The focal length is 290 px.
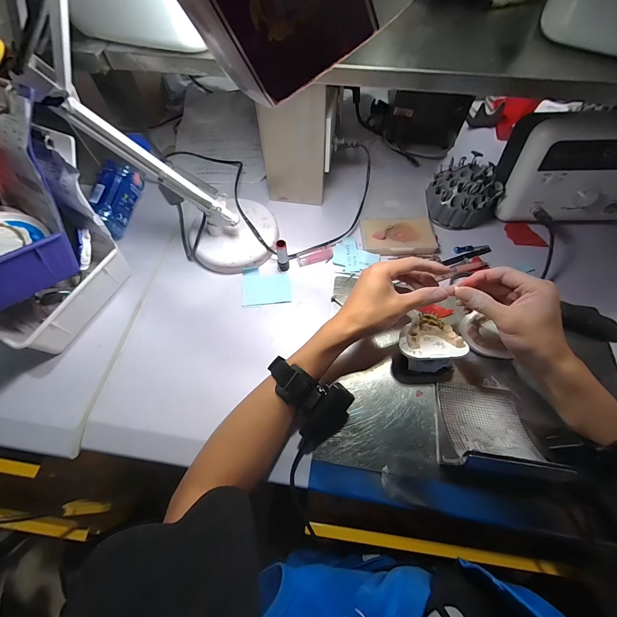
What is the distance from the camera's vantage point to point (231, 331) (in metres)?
0.423

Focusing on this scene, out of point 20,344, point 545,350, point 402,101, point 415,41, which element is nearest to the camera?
point 545,350

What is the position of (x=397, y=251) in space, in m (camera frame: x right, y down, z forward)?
(0.141, -0.091, 0.463)

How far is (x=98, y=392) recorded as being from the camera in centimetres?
39.0

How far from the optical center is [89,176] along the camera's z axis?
0.513m

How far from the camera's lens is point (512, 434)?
340 mm

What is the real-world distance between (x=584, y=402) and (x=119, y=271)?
608mm

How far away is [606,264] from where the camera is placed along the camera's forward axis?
0.478 metres

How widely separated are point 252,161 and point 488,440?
610 mm

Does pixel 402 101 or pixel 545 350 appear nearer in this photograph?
pixel 545 350

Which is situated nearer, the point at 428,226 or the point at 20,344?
the point at 20,344

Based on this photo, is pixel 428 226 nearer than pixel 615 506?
No

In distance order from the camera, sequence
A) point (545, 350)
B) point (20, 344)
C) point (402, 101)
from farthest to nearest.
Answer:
point (402, 101) > point (20, 344) > point (545, 350)

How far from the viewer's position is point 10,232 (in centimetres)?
34.0

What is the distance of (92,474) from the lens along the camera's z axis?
61.0 cm

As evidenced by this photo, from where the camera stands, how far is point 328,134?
1.385 ft

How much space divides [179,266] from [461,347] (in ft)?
1.411

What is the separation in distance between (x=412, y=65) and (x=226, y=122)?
377 mm

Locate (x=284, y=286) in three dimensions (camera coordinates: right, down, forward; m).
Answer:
(-0.038, -0.034, 0.461)

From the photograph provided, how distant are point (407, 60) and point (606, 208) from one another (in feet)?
1.286

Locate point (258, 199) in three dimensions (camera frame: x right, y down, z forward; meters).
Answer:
(-0.095, -0.204, 0.546)

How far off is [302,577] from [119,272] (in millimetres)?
451

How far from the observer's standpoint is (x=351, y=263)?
1.539 feet
